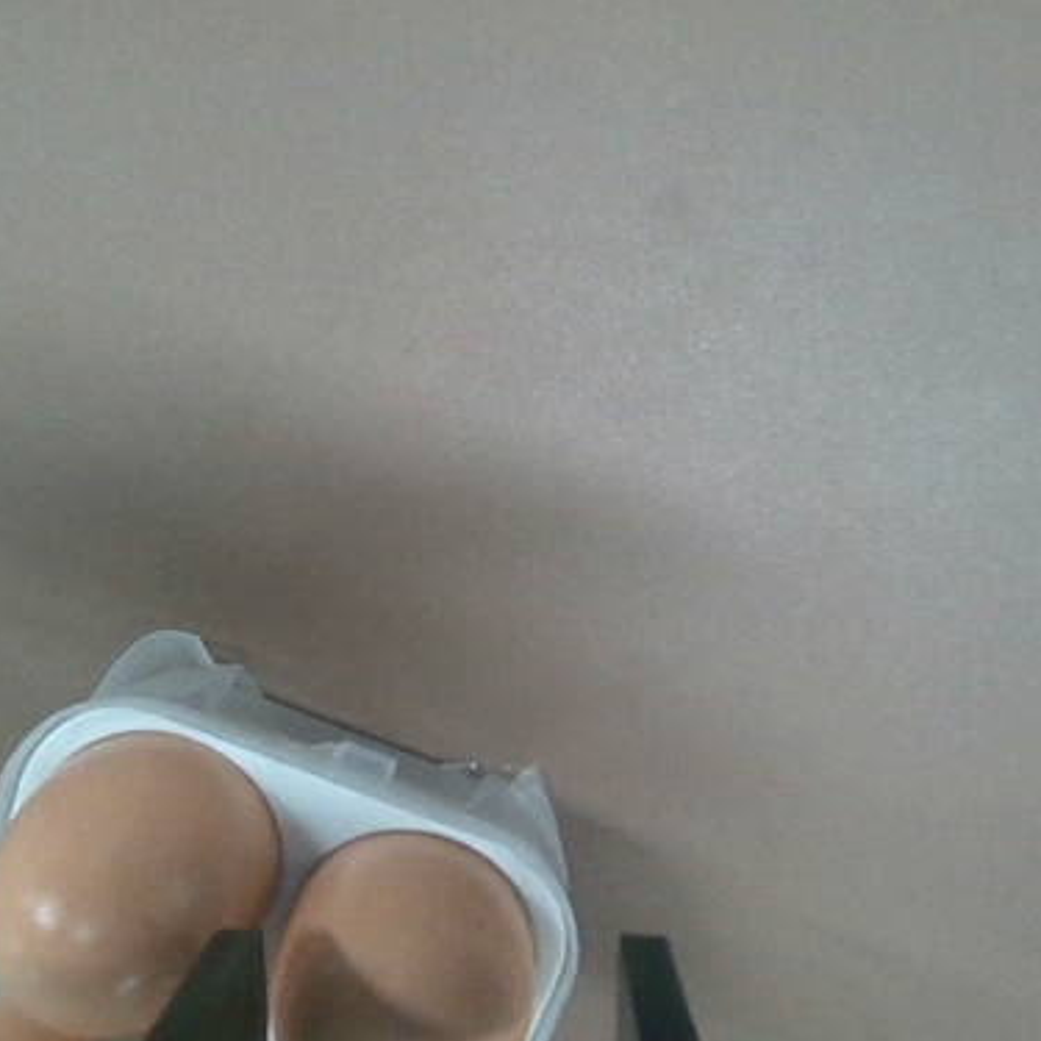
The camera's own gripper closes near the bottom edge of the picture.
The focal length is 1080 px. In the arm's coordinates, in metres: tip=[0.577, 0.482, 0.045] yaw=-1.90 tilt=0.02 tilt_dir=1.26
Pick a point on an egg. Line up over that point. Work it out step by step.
Egg: at (403, 961)
Where the gripper would land: (446, 992)
Gap right in the image ≈ -0.006 m
Gap up in the image ≈ 0.008 m
Image right, in the arm's axes = (cos(yaw), sin(yaw)) = (cos(-1.90), sin(-1.90)) = (-0.323, -0.946)
Image up, in the arm's axes = (-sin(yaw), cos(yaw)) = (0.946, -0.323)
Move = gap right · image right + gap up · image up = -0.006 · (-0.323, -0.946) + 0.008 · (0.946, -0.323) = (0.010, 0.003) m
Goal = tip + move = (0.577, 0.482) + (0.010, 0.003) = (0.587, 0.485) m
Length of the move = √(0.010² + 0.003²) = 0.010 m
Lined up to begin with (within 0.02 m)? 0.010 < 0.02, so yes
